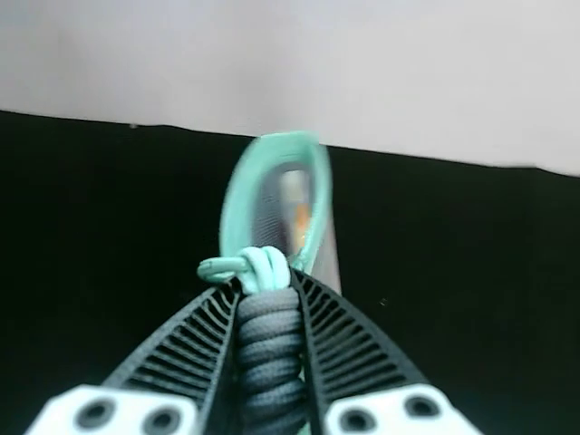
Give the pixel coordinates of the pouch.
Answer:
[271,198]

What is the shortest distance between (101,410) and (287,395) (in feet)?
0.16

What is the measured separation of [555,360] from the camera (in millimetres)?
340

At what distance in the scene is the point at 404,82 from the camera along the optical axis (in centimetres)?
40.5

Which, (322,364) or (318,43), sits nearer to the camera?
(322,364)

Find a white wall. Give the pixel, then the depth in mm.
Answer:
(362, 72), 403 mm

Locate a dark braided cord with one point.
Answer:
[269, 354]

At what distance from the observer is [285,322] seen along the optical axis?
4.60 inches

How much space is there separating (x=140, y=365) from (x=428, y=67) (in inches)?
15.51

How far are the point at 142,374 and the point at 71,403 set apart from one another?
1.7 centimetres

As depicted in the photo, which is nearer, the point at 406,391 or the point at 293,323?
the point at 406,391

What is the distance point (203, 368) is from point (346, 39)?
0.37m

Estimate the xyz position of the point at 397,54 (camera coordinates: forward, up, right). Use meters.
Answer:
(0.400, 0.159, 0.094)

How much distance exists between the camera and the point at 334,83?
405 millimetres

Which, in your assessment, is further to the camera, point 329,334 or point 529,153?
point 529,153

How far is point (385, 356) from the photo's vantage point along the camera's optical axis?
93 millimetres

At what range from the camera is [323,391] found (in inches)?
3.33

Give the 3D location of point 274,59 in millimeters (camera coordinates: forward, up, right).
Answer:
(400, 155, -26)

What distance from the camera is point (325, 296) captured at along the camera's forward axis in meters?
0.12

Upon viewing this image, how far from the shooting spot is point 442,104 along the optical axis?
40.8cm
